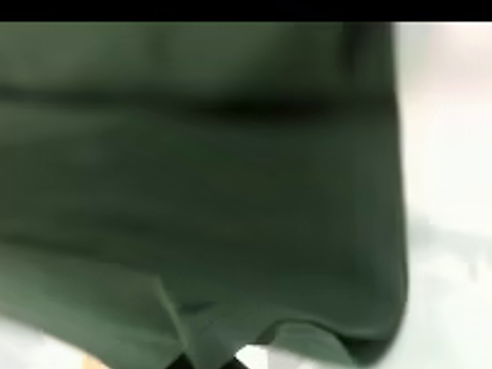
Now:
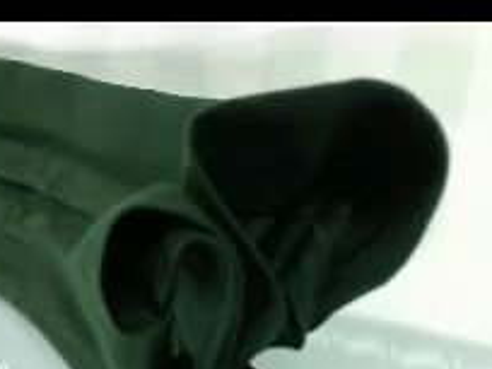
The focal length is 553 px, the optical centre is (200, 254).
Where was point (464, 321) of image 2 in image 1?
[486, 215]
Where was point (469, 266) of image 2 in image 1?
[486, 121]
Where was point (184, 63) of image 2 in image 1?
out of view
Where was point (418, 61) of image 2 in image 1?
out of view
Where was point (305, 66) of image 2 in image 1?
out of view
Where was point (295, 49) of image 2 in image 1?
out of view
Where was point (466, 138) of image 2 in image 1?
out of view
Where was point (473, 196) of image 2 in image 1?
out of view
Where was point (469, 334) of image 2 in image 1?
out of view
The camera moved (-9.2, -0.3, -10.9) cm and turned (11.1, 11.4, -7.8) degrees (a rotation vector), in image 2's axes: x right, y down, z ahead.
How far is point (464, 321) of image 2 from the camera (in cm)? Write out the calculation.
Match in image 1: (486, 215)
Lens distortion: small
Without the rotation = (486, 215) rotated by (-11.1, -11.4, 7.8) degrees = (356, 351)
Parallax in x = 356 − 464 = -108 px
Pixels from centre = 356 − 200 = 156 px
Depth = (focal length × move right − pixels from centre × move ahead) ÷ parallax = (553 × (-9.2) − 156 × (-10.9)) ÷ (-108) = (-5087.6 − (-1700.4)) ÷ (-108) = -3387.2 ÷ (-108) = 31.4 cm
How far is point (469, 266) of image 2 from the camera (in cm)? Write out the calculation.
Match in image 1: (486, 121)
Lens distortion: small
Without the rotation = (486, 121) rotated by (-11.1, -11.4, 7.8) degrees = (361, 265)
Parallax in x = 361 − 469 = -108 px
Pixels from centre = 361 − 200 = 161 px
Depth = (focal length × move right − pixels from centre × move ahead) ÷ parallax = (553 × (-9.2) − 161 × (-10.9)) ÷ (-108) = (-5087.6 − (-1754.9)) ÷ (-108) = -3332.7 ÷ (-108) = 30.9 cm
